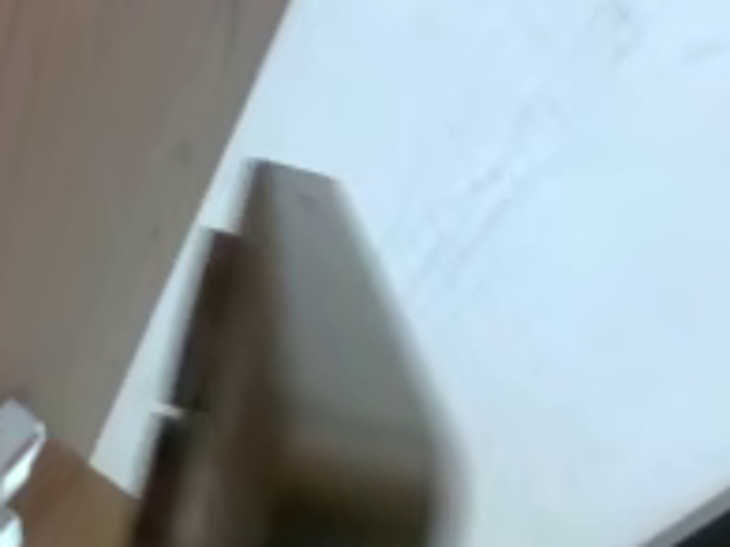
Input: What is the depth separation between the spot at (597, 80) and the spot at (582, 357), the farther of the two? Round it.
Output: 12 centimeters
Input: When you look at this picture and think about how far things are from the camera, which would you say is nearer, the spot at (185, 166) or the spot at (39, 237)?
Output: the spot at (39, 237)
Input: So how far away from us is the spot at (409, 28) in this picture? Round it.
Output: 65 centimeters
Input: Depth to the spot at (720, 533), please. Round it.
Output: 83 centimeters
Input: Tell me how far it is between the spot at (720, 533) and the spot at (582, 357). Round it.
Output: 18 centimeters
Input: Guess how far the spot at (233, 31) is from the lens. Round it.
Output: 60 centimeters
Input: how far is the spot at (597, 80) from the spot at (233, 31) in real life
Round it.
Output: 17 centimeters
